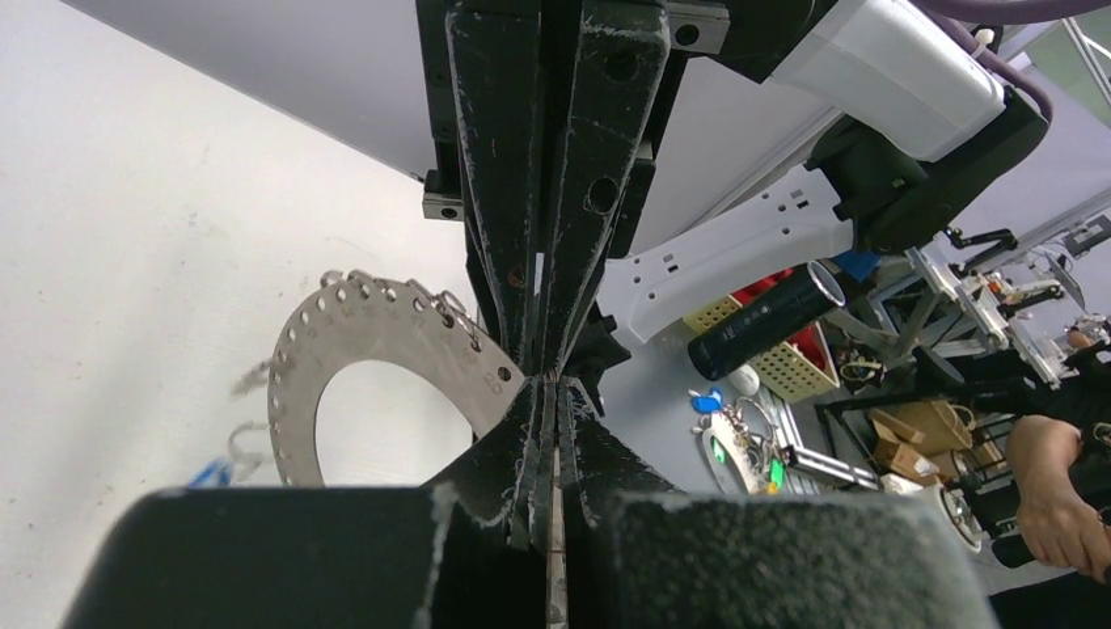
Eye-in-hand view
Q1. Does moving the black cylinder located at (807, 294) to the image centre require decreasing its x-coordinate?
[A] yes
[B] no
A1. [A] yes

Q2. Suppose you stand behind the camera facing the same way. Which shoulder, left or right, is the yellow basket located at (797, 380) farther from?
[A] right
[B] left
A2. [B] left

